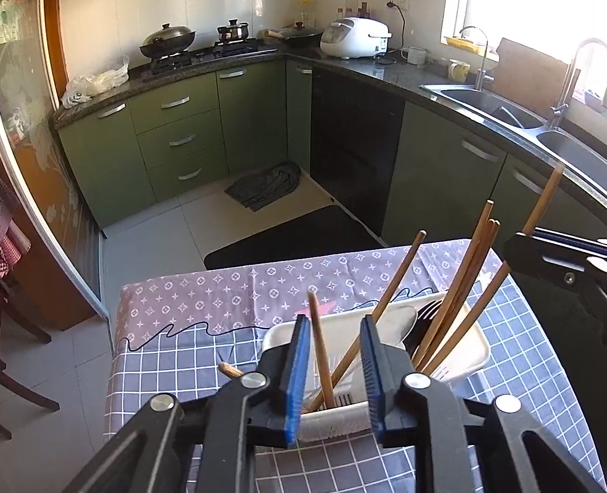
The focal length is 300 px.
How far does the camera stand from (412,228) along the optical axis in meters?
1.125

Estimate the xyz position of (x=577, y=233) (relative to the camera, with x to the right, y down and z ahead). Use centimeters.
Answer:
(67.1, -3.8, 50.2)

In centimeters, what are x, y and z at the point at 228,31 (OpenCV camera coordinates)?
(-46.4, -122.7, 134.5)

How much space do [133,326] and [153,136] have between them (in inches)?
51.54

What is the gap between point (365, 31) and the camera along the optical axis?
1.086m

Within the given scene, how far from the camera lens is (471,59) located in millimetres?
1009

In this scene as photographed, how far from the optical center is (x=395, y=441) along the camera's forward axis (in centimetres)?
6.3

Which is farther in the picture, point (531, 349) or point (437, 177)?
point (437, 177)

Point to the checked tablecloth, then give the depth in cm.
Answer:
(336, 477), 22.8 cm

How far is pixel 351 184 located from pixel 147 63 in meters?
1.492

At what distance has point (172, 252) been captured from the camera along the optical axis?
4.756 ft

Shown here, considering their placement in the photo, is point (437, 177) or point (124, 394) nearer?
point (124, 394)

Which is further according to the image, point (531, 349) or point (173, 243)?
point (173, 243)

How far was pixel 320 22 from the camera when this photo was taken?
1.603 metres

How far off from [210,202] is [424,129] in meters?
1.294

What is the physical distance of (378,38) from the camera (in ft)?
3.703

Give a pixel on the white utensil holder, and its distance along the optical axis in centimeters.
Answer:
(472, 346), 17.1 centimeters

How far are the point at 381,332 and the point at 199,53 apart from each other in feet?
5.946

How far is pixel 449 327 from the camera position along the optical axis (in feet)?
0.637

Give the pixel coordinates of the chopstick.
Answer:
[320,346]
